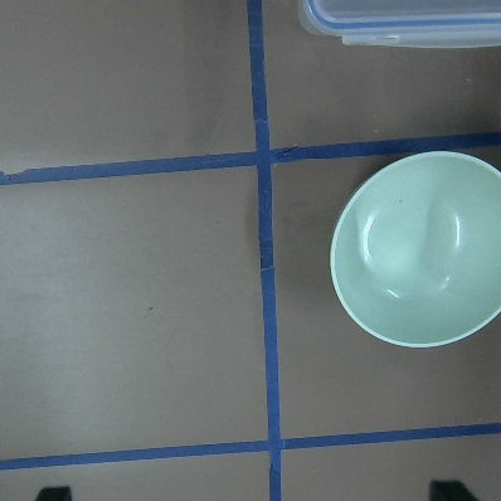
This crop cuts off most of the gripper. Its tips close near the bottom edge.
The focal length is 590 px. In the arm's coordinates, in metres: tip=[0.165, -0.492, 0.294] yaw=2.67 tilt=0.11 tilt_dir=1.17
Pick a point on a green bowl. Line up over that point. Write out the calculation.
Green bowl: at (429, 251)
Spot straight below the gripper: (216, 275)
Gap right in the image ≈ 0.163 m
Gap up in the image ≈ 0.016 m
Image right, in the arm's axes = (cos(yaw), sin(yaw)) = (cos(2.67), sin(2.67)) = (-0.891, 0.454)
Image up, in the arm's axes = (-sin(yaw), cos(yaw)) = (-0.454, -0.891)
Move = gap right × image right + gap up × image up = 0.163 × (-0.891, 0.454) + 0.016 × (-0.454, -0.891) = (-0.152, 0.060) m
Goal = tip + move = (0.165, -0.492) + (-0.152, 0.060) = (0.013, -0.432) m
Length of the move = √((-0.152)² + 0.060²) = 0.163 m
Lined up before moving (within 0.02 m)? 0.163 ≥ 0.02, so no
